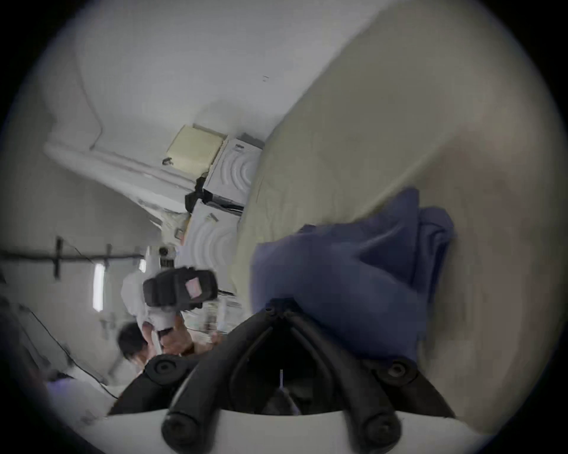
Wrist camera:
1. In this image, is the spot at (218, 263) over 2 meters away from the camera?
No.
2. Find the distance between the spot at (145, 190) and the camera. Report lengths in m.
1.652 meters.
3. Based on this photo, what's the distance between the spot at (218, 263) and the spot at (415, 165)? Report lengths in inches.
46.5 inches.
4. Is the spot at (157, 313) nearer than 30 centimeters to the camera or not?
Yes.
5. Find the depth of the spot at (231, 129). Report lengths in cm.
135.1 centimeters.
